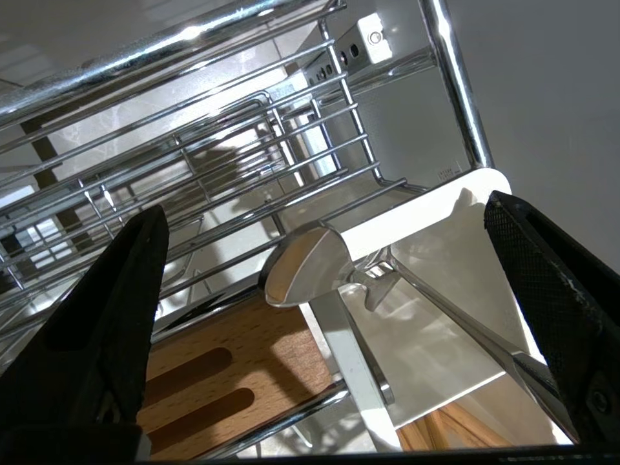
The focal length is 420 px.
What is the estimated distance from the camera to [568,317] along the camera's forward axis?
3.51 inches

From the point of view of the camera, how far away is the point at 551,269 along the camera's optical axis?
93mm

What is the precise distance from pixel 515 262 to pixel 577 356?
28 millimetres

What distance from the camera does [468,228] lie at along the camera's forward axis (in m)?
0.16

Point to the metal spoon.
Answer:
(303, 265)

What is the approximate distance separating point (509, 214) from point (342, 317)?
0.07m

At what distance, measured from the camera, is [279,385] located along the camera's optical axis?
0.16 m

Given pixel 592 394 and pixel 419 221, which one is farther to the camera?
pixel 419 221

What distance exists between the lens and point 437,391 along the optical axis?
0.584 feet

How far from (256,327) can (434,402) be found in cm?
8.2

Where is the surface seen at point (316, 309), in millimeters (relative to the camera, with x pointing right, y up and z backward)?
(2, -29, -157)

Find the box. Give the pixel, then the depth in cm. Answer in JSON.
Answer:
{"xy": [438, 214], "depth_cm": 15.3}

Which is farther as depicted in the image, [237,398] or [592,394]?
[237,398]

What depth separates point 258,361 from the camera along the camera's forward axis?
15.7cm

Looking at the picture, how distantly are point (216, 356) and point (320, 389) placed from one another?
0.04 metres

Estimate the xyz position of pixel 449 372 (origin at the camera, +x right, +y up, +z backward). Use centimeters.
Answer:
(6.0, -6.1, -18.3)

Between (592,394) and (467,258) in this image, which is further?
(467,258)

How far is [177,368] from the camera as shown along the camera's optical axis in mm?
154

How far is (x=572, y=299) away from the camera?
0.283ft
